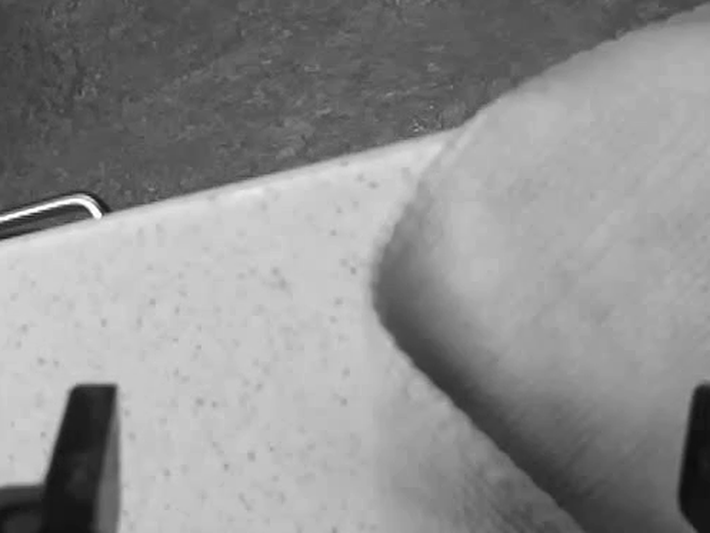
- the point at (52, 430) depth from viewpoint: 27 centimetres
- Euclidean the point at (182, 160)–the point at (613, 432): 118 centimetres
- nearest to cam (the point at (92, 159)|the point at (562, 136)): the point at (562, 136)
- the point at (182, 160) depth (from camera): 134 centimetres
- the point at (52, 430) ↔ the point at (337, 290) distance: 10 centimetres
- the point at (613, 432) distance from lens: 20 centimetres
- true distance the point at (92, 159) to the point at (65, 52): 16 centimetres
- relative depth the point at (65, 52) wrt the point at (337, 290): 120 centimetres
